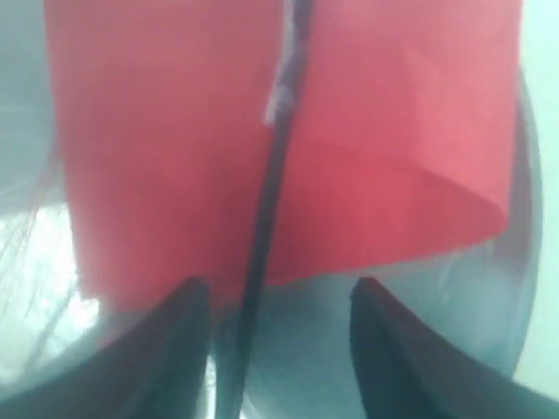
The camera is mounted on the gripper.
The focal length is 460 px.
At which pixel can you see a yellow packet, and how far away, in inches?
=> Not in this picture
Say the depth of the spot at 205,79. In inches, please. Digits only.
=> 6.3
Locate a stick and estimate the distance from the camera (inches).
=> 262,236, 6.5 inches
